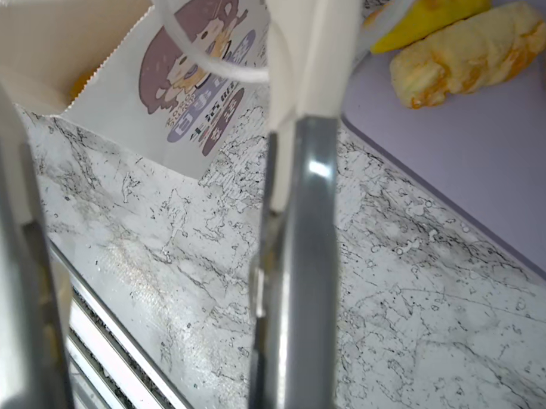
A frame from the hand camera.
closest to lens, the spot at (89, 222) or the spot at (181, 90): the spot at (181, 90)
distance from camera to the lavender tray located at (509, 169): 16 inches
depth at the spot at (456, 405): 16 inches
camera depth of the spot at (97, 277): 16 inches
the spot at (389, 284) distance from lens: 16 inches
the spot at (418, 318) observed depth: 16 inches
the spot at (138, 296) z-depth: 16 inches
